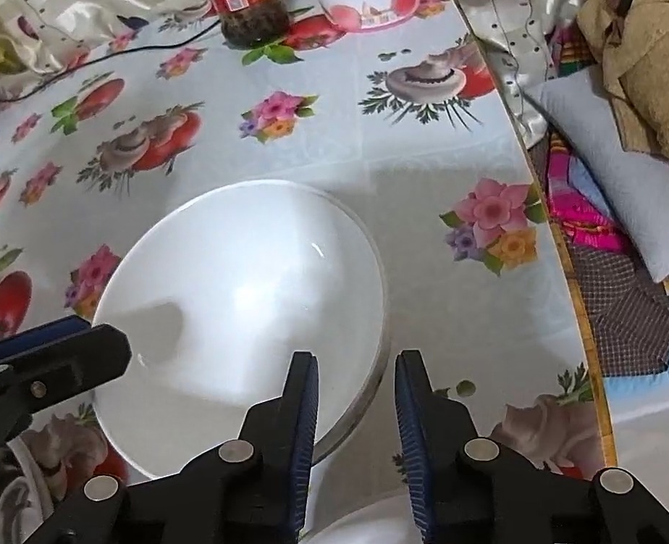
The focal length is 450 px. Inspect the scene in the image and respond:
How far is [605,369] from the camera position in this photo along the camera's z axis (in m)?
0.412

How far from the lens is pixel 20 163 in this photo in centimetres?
38.8

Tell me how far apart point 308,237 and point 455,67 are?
197 millimetres

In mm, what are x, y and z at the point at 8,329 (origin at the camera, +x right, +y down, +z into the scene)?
(-241, 46, 263)

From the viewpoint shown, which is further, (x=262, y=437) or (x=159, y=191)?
(x=159, y=191)

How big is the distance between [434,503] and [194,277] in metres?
0.131

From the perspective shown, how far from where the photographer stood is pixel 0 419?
0.085 meters

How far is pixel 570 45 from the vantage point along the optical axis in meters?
0.458

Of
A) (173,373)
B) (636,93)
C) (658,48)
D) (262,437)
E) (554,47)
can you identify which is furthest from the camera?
(554,47)

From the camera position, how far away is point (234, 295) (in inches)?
6.86

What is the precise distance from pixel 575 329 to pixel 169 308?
0.165 m

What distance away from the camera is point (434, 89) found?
272mm

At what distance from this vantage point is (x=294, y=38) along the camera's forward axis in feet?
1.167

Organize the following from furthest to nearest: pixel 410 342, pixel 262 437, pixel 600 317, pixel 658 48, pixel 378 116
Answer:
pixel 600 317 → pixel 658 48 → pixel 378 116 → pixel 410 342 → pixel 262 437

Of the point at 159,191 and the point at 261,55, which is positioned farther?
the point at 261,55

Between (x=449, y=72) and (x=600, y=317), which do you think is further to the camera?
(x=600, y=317)

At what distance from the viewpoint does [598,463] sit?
0.136 meters

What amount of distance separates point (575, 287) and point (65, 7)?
600 millimetres

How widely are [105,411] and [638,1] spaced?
0.521 metres

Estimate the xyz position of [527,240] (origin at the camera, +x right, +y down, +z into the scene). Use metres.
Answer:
(0.090, -0.014, 0.194)

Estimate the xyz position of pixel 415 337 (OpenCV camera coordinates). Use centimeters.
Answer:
(3.5, 2.9, 19.1)

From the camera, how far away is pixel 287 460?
0.079 m

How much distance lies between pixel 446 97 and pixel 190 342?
0.213 m
